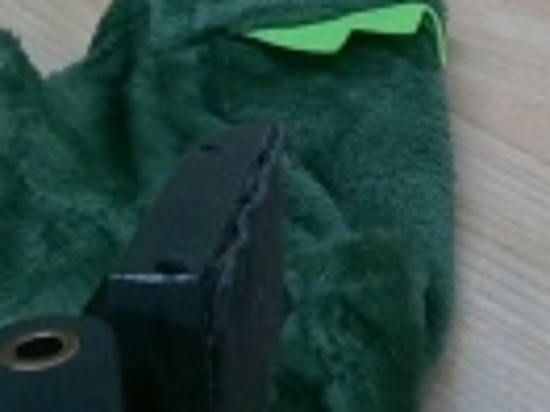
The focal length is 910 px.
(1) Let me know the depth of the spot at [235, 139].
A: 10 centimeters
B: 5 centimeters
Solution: A
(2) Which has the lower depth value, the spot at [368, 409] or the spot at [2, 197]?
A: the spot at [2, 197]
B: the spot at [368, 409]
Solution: B
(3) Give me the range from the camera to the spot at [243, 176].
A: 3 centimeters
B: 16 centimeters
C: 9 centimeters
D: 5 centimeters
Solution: C
